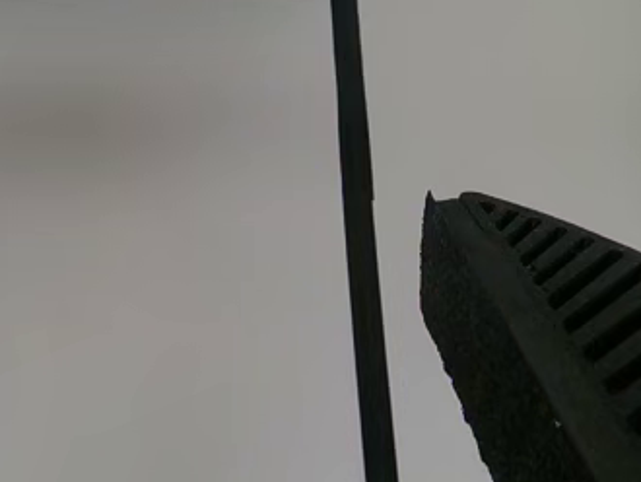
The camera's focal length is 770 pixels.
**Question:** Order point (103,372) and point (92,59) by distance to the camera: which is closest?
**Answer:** point (103,372)

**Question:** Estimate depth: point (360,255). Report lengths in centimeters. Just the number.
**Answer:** 46.4

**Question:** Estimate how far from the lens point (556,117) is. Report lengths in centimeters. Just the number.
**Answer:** 52.0

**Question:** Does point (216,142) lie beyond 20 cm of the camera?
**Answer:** Yes

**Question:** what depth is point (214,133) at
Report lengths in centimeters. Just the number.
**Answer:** 47.6

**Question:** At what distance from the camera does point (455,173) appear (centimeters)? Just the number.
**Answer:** 49.3

